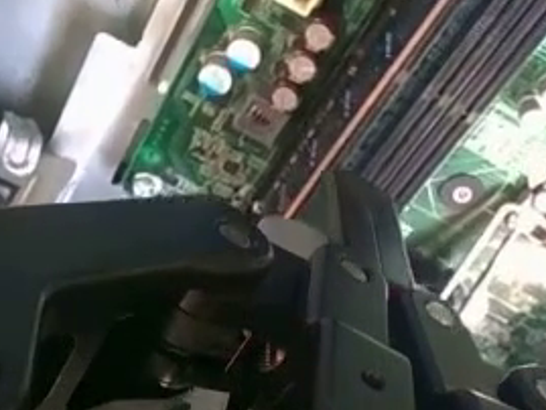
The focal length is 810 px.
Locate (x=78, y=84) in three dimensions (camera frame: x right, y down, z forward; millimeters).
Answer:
(-49, -31, 209)

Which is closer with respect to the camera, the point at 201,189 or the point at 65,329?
the point at 65,329

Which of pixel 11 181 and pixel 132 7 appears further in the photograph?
pixel 11 181

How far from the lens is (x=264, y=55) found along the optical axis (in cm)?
19.0

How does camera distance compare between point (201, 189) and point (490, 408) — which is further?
point (201, 189)

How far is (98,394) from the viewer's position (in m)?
0.101

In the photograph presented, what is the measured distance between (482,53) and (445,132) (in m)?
0.022

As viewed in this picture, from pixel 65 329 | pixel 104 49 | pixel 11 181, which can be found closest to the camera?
pixel 65 329

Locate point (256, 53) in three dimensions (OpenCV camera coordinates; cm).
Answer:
(-0.4, -3.5, 18.6)

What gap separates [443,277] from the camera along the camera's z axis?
22.8 cm

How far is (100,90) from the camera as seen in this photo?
8.25 inches

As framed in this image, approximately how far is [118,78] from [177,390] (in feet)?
0.390

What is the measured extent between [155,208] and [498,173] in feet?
0.407

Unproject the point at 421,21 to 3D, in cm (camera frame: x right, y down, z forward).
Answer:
(3.0, -3.7, 16.1)

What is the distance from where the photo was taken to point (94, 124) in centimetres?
21.6

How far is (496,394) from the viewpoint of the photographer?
0.365 feet

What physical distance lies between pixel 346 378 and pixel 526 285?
0.156 metres

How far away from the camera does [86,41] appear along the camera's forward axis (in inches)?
8.34

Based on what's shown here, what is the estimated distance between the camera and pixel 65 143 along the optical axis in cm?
21.9

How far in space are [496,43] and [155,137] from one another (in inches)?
3.50

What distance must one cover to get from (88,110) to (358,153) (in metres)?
0.071

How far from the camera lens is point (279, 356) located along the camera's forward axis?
10.6cm

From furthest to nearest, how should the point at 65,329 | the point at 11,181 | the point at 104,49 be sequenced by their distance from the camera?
the point at 11,181
the point at 104,49
the point at 65,329
